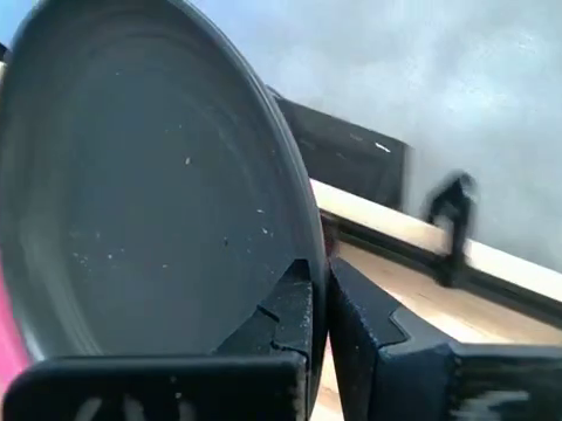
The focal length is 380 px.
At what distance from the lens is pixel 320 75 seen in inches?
49.38

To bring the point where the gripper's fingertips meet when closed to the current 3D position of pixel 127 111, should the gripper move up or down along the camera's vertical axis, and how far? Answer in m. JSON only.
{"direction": "up", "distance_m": 0.056}

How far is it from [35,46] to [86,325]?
120 millimetres

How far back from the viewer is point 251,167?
0.395ft

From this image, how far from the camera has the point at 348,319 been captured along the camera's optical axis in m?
0.076

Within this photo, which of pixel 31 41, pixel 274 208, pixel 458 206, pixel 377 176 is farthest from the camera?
pixel 377 176

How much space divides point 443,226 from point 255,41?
45.99 inches

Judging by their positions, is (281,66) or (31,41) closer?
(31,41)

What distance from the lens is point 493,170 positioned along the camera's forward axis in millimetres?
1120

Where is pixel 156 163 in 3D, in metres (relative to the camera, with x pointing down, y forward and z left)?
(-0.018, 0.144, 0.047)

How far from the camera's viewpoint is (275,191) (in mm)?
116

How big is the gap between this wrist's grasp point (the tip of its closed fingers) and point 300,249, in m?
0.010

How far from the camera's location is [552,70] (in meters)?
1.148

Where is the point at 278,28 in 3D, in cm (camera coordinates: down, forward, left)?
(-62.8, 130.8, 1.0)

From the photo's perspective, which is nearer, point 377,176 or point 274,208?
point 274,208

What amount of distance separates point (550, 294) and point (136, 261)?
0.326 metres

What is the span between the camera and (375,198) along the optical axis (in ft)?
2.280

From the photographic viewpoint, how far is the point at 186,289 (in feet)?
0.477

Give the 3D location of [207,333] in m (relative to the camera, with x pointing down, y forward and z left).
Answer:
(0.046, 0.141, 0.027)

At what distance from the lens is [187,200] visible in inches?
5.50

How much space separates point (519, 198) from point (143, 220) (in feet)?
3.956

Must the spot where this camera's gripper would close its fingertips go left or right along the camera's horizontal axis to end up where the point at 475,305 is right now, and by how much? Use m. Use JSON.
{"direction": "right", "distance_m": 0.156}

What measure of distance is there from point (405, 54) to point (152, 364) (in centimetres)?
136.4

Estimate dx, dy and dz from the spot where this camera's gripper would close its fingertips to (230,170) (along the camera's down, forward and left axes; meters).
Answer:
(-0.032, 0.018, 0.028)

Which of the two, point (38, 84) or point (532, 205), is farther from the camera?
point (532, 205)

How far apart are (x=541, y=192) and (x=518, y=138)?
173 mm

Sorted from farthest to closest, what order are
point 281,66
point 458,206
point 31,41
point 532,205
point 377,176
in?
point 281,66 → point 532,205 → point 377,176 → point 458,206 → point 31,41
